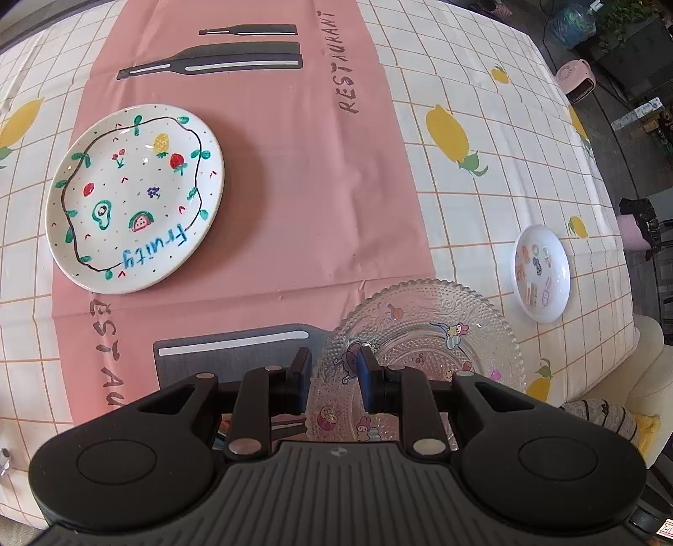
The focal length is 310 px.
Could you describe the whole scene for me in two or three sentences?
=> Seen from above, a table is covered with a white checked cloth printed with lemons and a pink section showing dark bottle shapes. A white plate with fruit drawings, a clear plate with colorful pictures and a small white dish sit on it, with a black gripper at the bottom of the view. Beyond the table's edge there is a dark floor with a few items, including a large blue bottle.
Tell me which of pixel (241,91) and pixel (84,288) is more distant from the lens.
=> pixel (241,91)
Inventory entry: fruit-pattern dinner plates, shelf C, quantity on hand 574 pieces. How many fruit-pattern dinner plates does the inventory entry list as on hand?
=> The entry lists 574 pieces on hand.
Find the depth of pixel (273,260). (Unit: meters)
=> about 0.207 metres
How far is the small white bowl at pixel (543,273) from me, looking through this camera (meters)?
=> about 0.271 metres
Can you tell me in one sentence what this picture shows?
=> A black gripper reaches over a table with a lemon-print checked cloth, where a white plate with painted fruit, a clear decorated plate and a small white dish are set out.
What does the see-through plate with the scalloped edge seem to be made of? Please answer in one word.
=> Glass
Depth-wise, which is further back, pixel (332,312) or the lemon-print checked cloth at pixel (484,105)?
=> the lemon-print checked cloth at pixel (484,105)
